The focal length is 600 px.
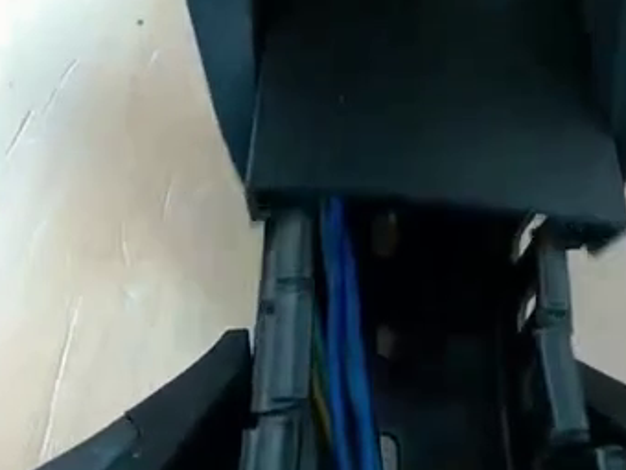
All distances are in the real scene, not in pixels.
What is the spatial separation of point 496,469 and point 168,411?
0.158ft

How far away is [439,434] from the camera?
0.09 metres

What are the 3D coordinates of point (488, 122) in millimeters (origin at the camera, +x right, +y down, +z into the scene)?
(22, -14, 76)

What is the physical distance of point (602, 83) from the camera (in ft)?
0.26

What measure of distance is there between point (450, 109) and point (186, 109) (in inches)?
2.50

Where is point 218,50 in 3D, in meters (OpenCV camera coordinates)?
(-0.013, -0.025, 0.081)

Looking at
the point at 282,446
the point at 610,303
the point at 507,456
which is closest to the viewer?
the point at 282,446

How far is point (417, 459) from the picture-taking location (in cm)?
8.4

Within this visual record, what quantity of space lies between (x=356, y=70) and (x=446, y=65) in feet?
0.04

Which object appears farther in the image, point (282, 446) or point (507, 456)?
point (507, 456)

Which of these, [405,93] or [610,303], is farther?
[610,303]

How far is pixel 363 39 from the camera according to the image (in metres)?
0.08

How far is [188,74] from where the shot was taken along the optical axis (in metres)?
0.13

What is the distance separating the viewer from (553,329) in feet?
0.25

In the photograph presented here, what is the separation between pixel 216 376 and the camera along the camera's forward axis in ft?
0.29

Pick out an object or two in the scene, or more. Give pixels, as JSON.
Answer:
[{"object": "cables", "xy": [339, 351]}]

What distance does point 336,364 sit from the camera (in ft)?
0.25

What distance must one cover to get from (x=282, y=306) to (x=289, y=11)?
1.60 inches
